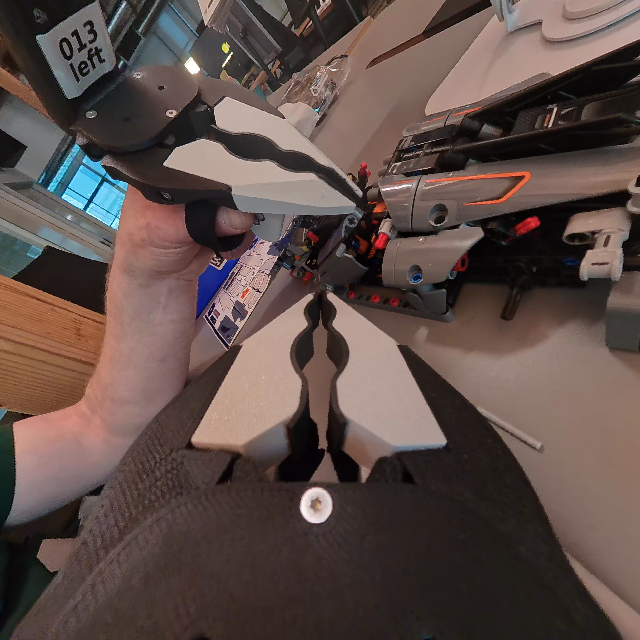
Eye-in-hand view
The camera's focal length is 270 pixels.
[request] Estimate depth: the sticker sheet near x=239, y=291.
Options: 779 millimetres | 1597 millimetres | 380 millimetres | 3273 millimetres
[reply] 380 millimetres
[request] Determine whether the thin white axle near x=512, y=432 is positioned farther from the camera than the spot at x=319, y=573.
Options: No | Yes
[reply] Yes
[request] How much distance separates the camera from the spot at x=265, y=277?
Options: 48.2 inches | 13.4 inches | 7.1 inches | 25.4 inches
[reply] 13.4 inches
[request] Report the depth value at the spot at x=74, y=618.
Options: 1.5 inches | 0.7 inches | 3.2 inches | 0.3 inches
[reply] 1.5 inches
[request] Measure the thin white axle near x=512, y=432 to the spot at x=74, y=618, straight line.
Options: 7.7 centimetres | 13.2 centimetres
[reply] 13.2 centimetres
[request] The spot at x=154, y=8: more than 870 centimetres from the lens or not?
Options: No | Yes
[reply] No
